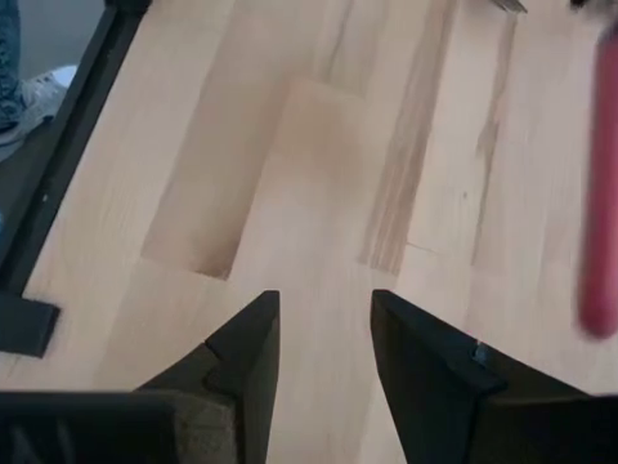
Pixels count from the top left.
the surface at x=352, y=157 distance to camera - 0.251 meters.
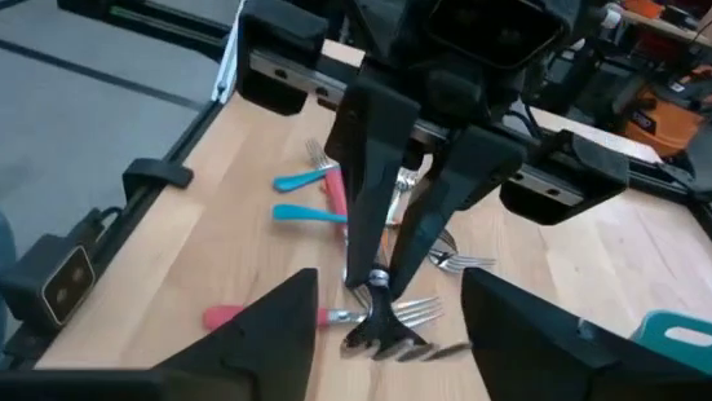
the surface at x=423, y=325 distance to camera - 0.370 meters.
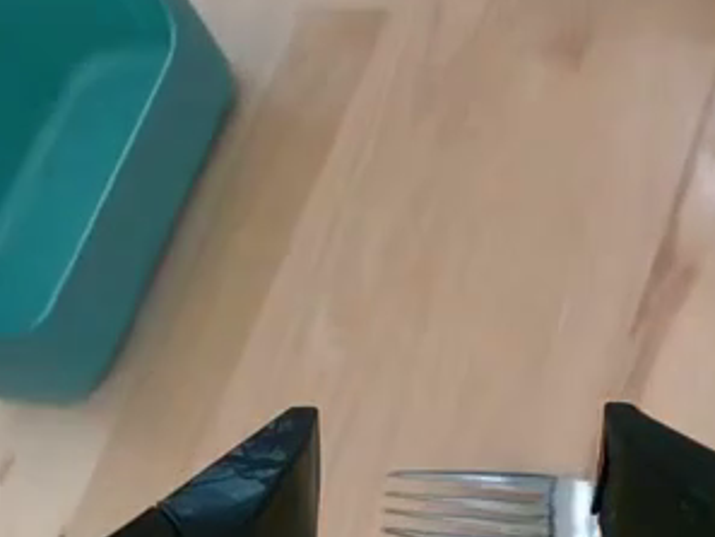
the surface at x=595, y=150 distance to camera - 0.271 meters.
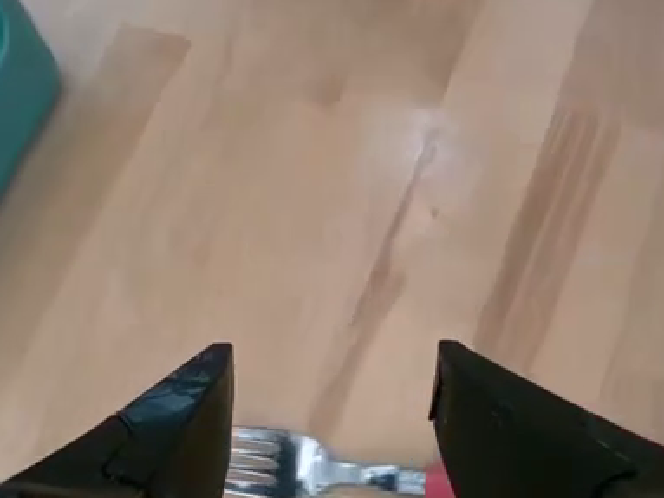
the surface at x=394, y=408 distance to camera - 0.217 meters.
